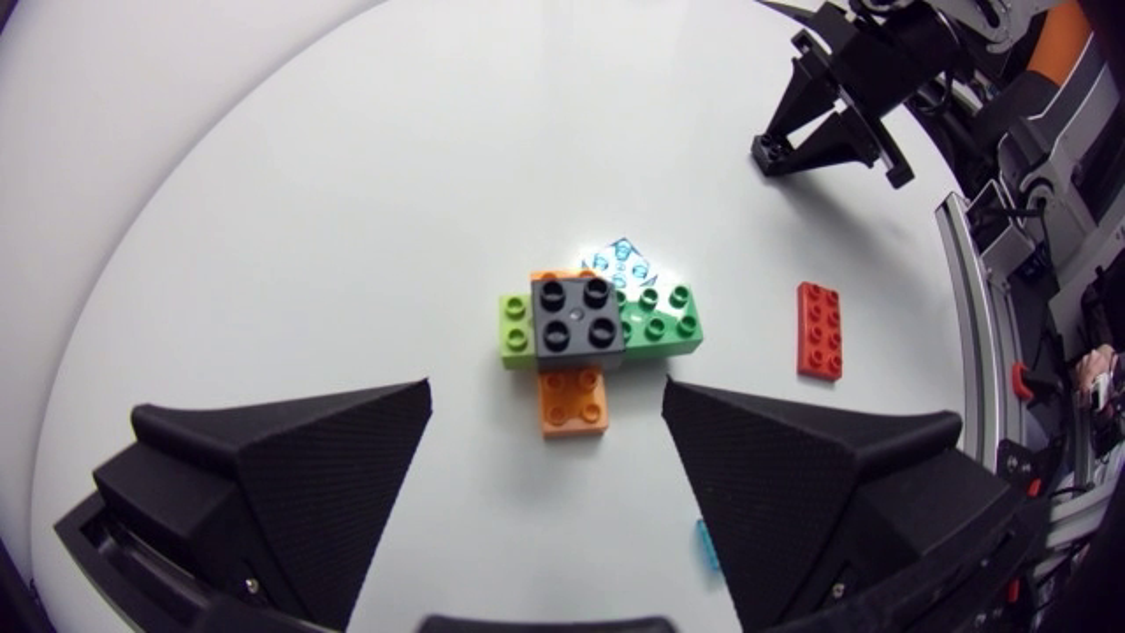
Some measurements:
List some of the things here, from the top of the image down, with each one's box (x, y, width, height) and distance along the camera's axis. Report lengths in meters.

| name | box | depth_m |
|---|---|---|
| clear blue toy brick | [582, 237, 75, 53] | 0.221 |
| orange toy brick | [798, 281, 44, 101] | 0.203 |
| lime green toy brick | [619, 285, 84, 75] | 0.181 |
| lime green toy brick | [499, 294, 37, 75] | 0.184 |
| orange toy brick | [538, 367, 70, 71] | 0.182 |

